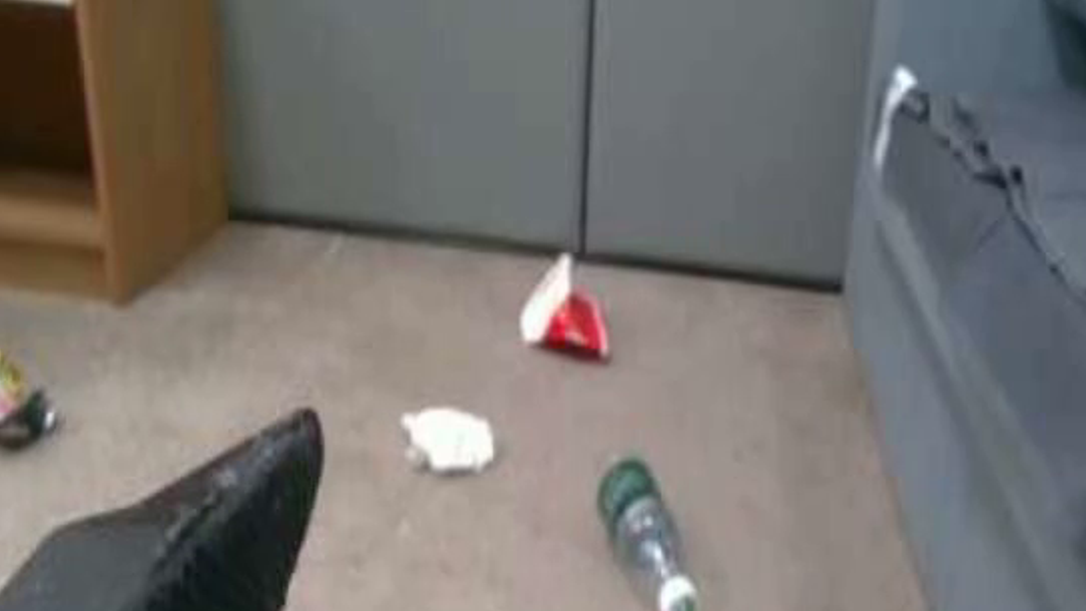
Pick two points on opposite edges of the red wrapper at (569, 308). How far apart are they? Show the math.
True size ≈ 9.9 cm
Endpoints: (523, 308), (600, 308)
Size in the image = 600 - 523 = 77 px
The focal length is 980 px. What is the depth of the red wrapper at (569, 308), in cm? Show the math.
Depth = focal length * true size / size in the image = 980 * 9.9 / 77 = 126.0 cm
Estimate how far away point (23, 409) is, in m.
0.943
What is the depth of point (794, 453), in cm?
107.7
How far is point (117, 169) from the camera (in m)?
1.172
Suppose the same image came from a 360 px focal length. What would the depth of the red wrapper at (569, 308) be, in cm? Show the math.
Depth = focal length * true size / size in the image = 360 * 9.9 / 77 = 46.3 cm
